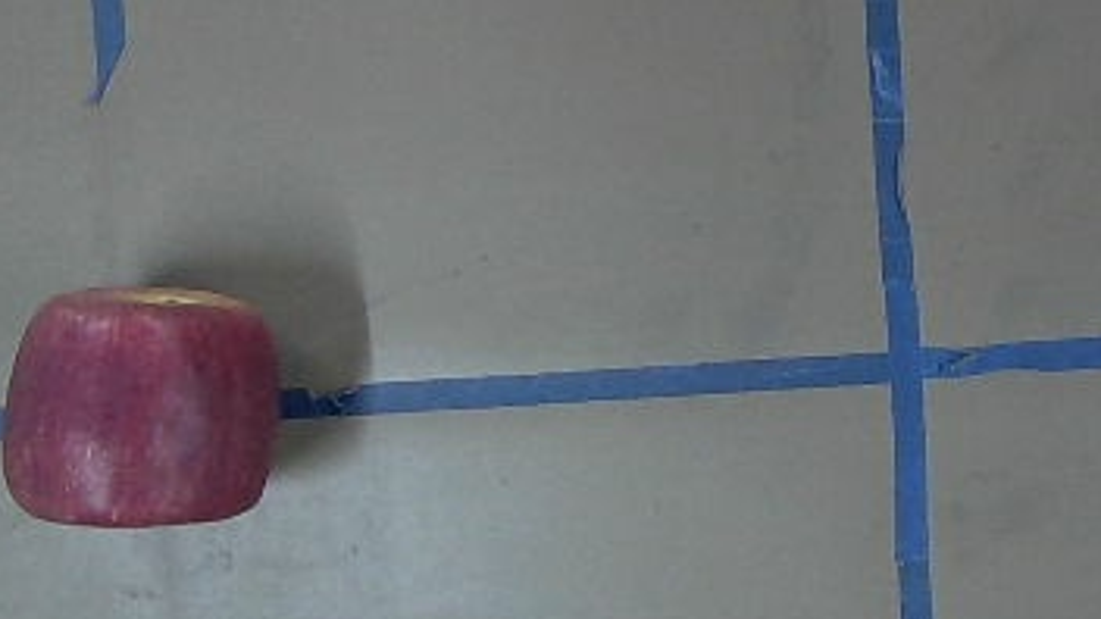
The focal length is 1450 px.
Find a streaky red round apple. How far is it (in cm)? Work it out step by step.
Position in the image: (145, 395)
Opposite edges: (140, 289), (140, 526)
Size in pixels = 526 − 289 = 237 px
Actual size ≈ 6.8 cm
Distance from the camera = focal length × actual size / size in pixels = 1450 × 6.8 / 237 = 41.6 cm
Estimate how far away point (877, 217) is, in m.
0.45
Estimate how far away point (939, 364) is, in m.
0.45
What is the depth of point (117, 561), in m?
0.47
